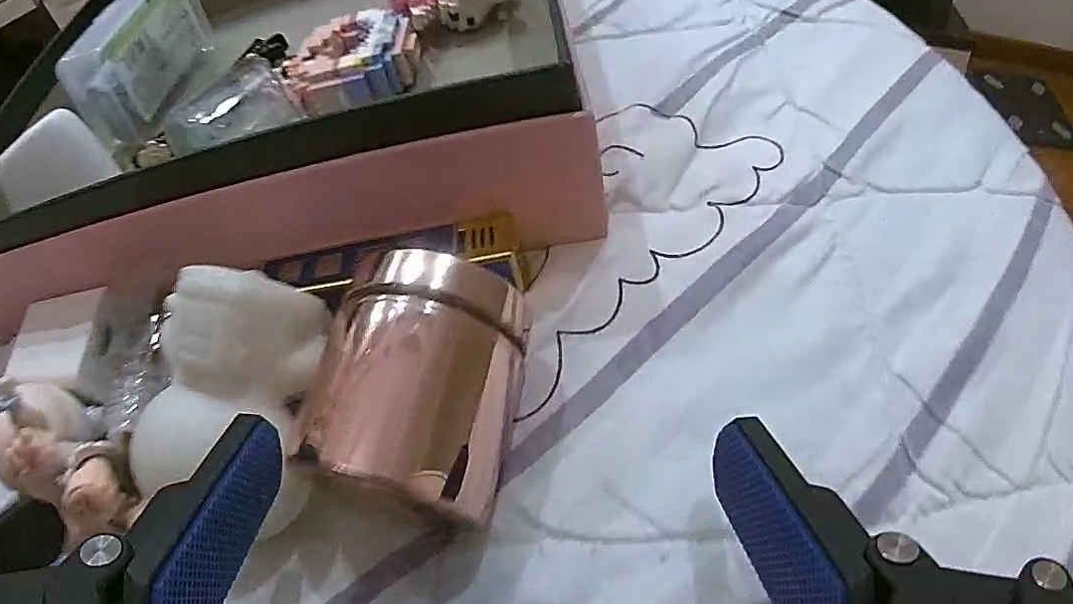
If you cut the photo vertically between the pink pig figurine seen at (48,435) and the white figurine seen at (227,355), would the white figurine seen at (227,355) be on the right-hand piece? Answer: yes
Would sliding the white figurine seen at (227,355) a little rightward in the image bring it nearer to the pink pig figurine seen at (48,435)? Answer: no
